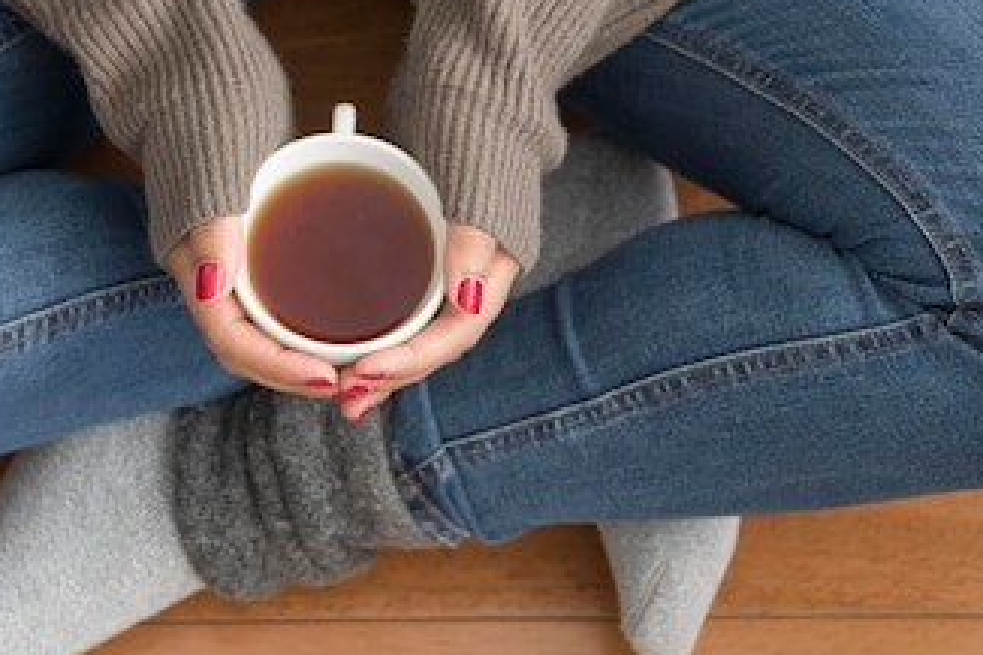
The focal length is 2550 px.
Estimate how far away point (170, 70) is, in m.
1.17
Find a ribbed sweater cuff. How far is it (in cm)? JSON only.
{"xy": [209, 146], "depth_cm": 114.7}
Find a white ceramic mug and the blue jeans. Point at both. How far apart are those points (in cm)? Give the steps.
White ceramic mug: pixel (372, 161), depth ≈ 112.0 cm
Blue jeans: pixel (31, 303), depth ≈ 122.0 cm
Gap across the image ≈ 17.4 cm
Depth gap = 122.0 - 112.0 = 10.0 cm
Total distance = sqrt(gap across the image^2 + depth gap^2) = sqrt(17.4^2 + 10.0^2) = 20.1 cm
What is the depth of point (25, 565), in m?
1.30
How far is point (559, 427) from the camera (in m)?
1.24
